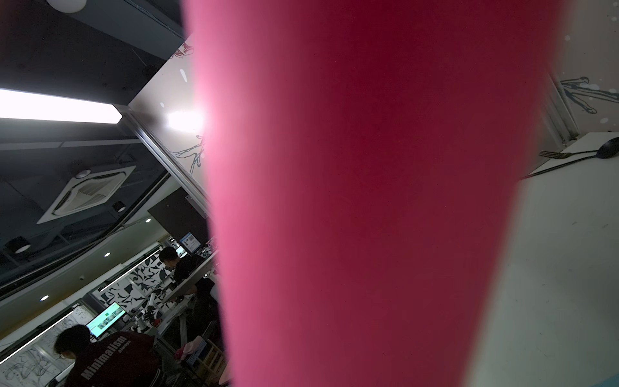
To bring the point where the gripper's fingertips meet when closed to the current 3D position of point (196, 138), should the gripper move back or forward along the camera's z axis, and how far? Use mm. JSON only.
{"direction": "forward", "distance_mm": 636}

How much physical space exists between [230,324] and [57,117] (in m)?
0.703

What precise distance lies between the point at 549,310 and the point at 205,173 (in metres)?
0.898

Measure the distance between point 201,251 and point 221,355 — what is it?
3.083 ft

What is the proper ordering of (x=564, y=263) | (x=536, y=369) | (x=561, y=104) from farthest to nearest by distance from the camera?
(x=561, y=104), (x=564, y=263), (x=536, y=369)

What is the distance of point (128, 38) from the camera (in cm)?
216.4

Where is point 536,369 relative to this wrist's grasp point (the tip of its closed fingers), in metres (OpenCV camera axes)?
(0.336, 0.201, 0.234)

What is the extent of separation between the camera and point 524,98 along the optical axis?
0.176ft

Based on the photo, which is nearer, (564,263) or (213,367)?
(213,367)

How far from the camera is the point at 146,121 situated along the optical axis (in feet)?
2.369

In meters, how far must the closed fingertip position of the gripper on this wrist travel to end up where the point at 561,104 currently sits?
0.940

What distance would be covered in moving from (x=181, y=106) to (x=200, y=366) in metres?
2.816

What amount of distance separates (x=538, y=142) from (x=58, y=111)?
1.304m

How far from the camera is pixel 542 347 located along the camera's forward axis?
34.1 cm

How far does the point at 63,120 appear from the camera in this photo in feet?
1.643

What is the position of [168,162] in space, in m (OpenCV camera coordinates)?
(-0.469, -0.090, 0.718)

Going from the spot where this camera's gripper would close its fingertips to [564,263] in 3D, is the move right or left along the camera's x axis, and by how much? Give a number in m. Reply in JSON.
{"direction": "right", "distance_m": 0.470}

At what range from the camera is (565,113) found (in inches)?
24.89

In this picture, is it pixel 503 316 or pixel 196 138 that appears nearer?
pixel 503 316

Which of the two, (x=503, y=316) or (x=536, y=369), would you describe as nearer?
(x=536, y=369)

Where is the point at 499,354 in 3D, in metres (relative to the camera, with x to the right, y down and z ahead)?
(0.323, 0.260, 0.371)

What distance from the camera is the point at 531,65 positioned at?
5.2 centimetres

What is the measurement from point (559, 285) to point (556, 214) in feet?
0.595

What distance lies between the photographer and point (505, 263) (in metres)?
0.480

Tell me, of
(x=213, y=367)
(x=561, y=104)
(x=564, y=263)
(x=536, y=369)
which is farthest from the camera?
(x=561, y=104)

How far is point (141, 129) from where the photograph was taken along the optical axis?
27.50 inches

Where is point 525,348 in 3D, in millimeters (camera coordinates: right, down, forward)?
(351, 240, 355)
